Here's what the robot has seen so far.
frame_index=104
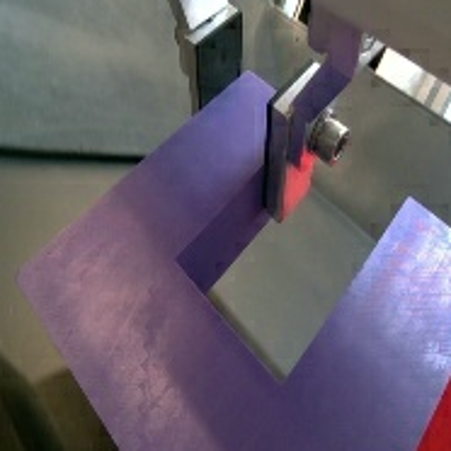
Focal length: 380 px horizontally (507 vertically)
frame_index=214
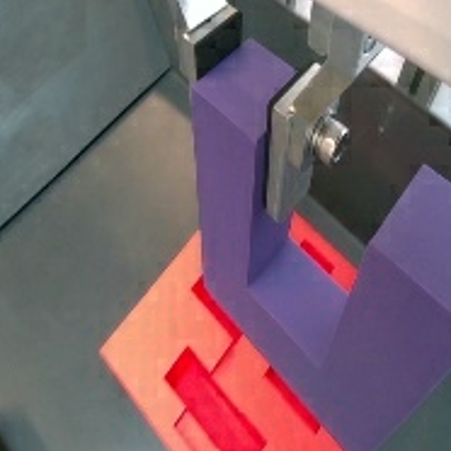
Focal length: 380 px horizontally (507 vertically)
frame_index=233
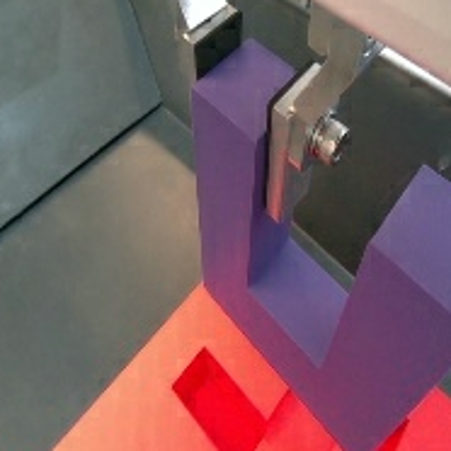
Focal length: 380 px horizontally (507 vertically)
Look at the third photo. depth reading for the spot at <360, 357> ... 135 mm
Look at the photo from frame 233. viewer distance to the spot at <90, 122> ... 456 mm
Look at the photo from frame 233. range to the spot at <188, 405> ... 306 mm
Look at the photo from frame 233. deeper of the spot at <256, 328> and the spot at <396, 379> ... The spot at <256, 328>
